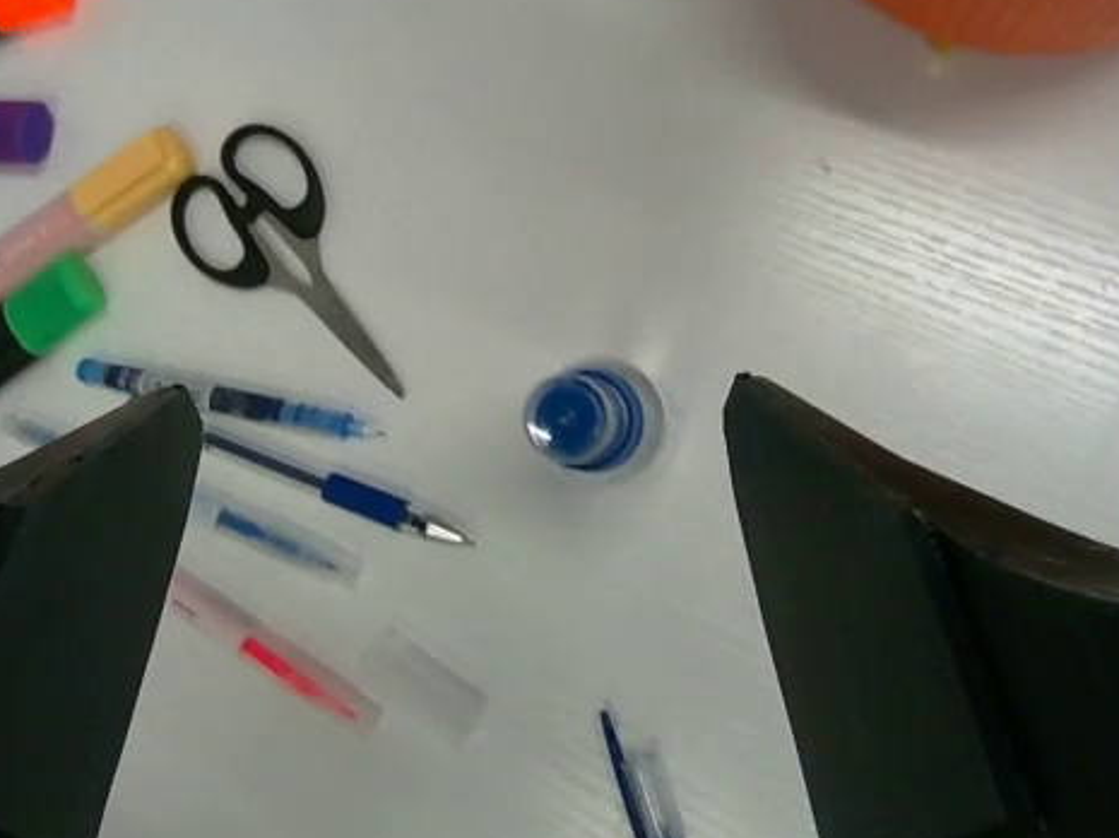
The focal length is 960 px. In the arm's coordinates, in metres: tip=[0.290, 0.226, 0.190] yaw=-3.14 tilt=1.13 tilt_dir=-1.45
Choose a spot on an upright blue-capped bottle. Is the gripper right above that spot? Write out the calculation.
Upright blue-capped bottle: pixel (590, 420)
Where the gripper would land: (519, 425)
Offset right in the image ≈ 0.014 m
Offset up in the image ≈ 0.000 m
Image right, in the arm's axes = (cos(yaw), sin(yaw)) = (cos(-3.14), sin(-3.14)) = (-1.000, -0.002)
Image up, in the arm's axes = (-sin(yaw), cos(yaw)) = (0.002, -1.000)
Move = offset right × image right + offset up × image up = 0.014 × (-1.000, -0.002) + 0.000 × (0.002, -1.000) = (-0.014, 0.000) m
Goal = tip + move = (0.290, 0.226) + (-0.014, 0.000) = (0.276, 0.226) m
Distance to move = √((-0.014)² + 0.000²) = 0.014 m
Lined up (within 0.02 m)? 0.014 < 0.02, so yes
